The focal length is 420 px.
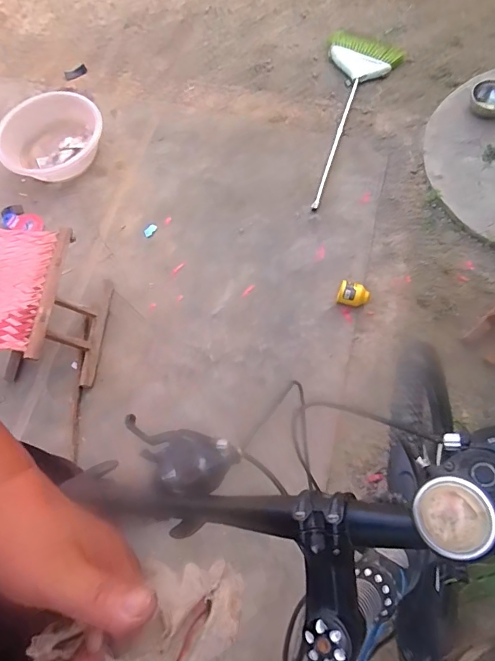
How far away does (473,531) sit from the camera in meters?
0.242

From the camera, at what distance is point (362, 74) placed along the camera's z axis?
143.3 centimetres

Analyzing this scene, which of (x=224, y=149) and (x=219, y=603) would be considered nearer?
(x=219, y=603)

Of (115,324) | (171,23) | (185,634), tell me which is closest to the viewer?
(185,634)

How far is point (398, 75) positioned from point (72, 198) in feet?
3.832

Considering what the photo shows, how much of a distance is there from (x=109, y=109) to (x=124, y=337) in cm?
87.4

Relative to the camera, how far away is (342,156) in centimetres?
136.8

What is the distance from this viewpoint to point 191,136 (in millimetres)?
1422

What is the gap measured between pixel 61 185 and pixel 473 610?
1.596m

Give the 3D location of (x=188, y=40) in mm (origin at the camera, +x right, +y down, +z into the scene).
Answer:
(-218, -1064, 1558)

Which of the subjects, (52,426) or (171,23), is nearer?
(52,426)

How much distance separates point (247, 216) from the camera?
1.309 meters

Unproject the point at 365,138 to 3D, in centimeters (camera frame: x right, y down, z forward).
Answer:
(38.3, -62.0, 137.4)

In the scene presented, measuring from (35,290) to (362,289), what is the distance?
2.661 ft

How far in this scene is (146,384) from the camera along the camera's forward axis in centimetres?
113.9

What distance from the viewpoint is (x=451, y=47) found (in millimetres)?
1448

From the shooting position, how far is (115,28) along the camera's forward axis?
5.258 feet

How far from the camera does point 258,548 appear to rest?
3.400 ft

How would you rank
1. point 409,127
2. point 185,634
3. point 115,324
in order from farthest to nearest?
point 409,127 > point 115,324 > point 185,634

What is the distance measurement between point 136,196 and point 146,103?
38.4cm

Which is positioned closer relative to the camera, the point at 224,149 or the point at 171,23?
the point at 224,149

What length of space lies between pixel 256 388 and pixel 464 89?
1174mm

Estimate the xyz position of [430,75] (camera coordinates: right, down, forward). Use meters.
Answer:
(0.615, -0.854, 1.426)
